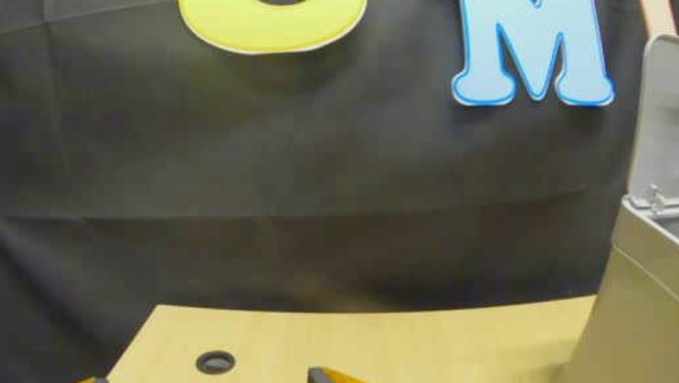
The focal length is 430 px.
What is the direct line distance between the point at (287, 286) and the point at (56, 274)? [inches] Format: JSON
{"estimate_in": 24.3}
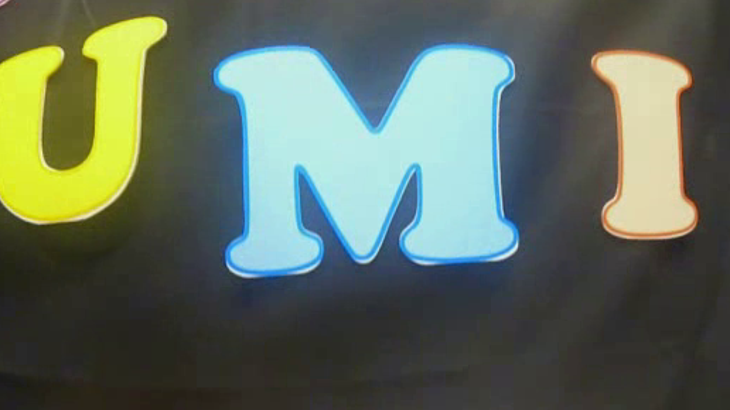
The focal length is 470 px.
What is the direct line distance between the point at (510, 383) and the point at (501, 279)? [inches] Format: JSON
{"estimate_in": 5.9}
